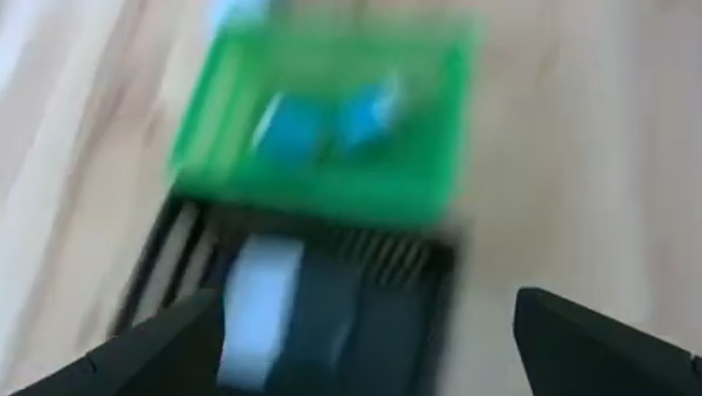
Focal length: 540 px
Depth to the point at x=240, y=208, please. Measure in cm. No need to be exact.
28
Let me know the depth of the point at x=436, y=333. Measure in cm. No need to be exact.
26
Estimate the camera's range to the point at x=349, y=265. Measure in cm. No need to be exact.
30
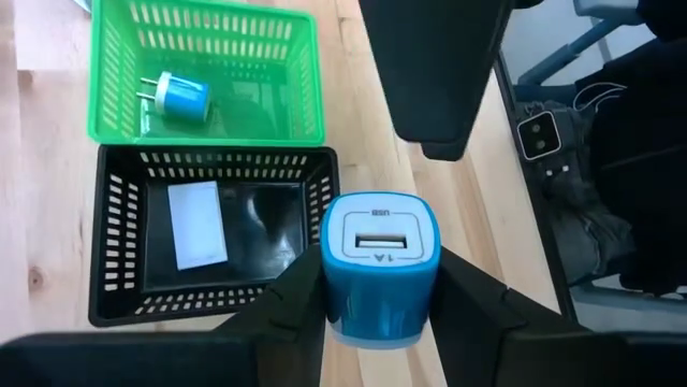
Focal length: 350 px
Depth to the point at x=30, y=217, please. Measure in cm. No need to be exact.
24
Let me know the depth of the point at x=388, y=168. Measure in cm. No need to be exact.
34
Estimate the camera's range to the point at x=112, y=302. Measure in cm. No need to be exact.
21
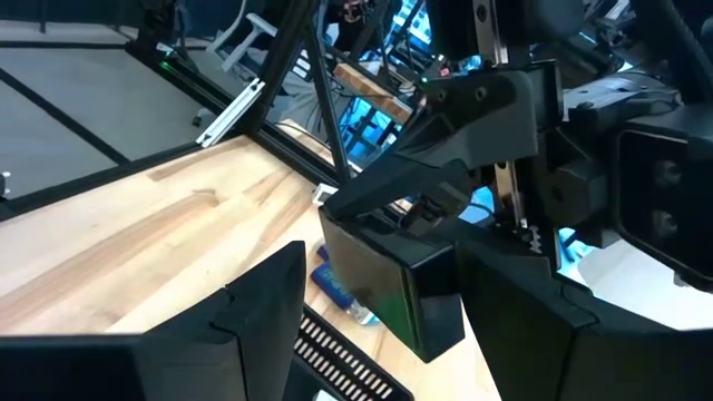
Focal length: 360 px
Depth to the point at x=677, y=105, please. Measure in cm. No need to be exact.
14
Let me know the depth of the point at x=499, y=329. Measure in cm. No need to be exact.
8
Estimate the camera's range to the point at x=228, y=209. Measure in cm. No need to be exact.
49
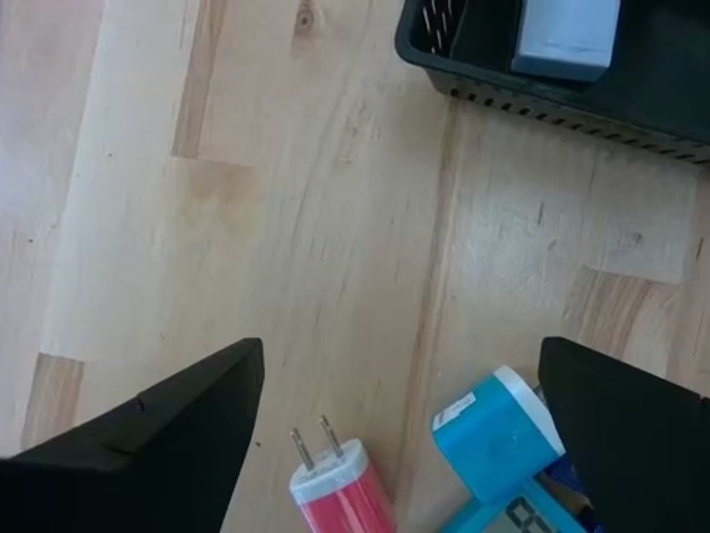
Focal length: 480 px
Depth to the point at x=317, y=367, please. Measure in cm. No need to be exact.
20
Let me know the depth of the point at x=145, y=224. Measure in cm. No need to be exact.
21
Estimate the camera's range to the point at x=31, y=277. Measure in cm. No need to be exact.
22
